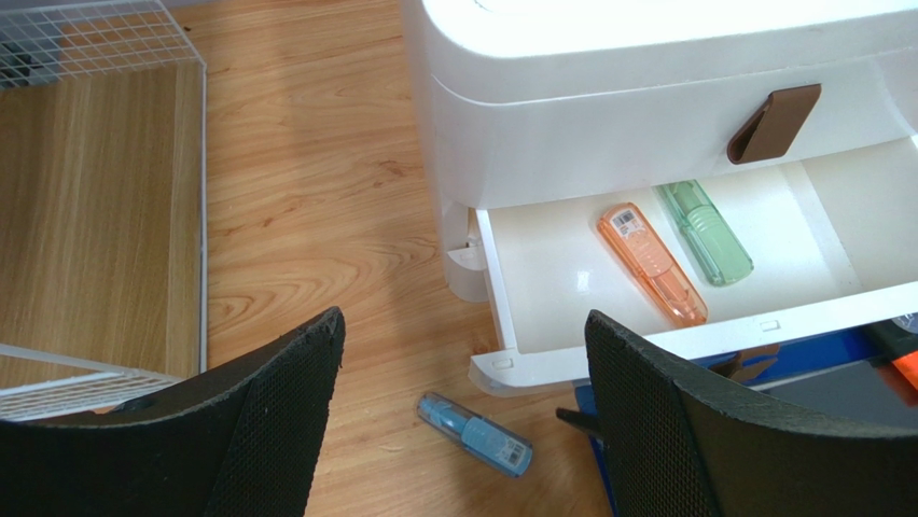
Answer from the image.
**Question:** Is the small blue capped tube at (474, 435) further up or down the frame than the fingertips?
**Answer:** down

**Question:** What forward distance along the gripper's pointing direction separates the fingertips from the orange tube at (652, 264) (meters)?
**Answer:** about 0.094 meters

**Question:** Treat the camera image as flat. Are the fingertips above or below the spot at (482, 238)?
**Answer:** below

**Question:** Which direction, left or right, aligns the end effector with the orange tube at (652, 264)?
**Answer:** right

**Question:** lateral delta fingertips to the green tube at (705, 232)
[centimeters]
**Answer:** 14.5 centimeters to the right

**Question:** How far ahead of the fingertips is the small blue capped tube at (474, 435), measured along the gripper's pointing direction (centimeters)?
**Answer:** about 3.0 centimeters

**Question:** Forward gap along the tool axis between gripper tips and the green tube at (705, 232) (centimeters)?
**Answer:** about 11.4 centimeters

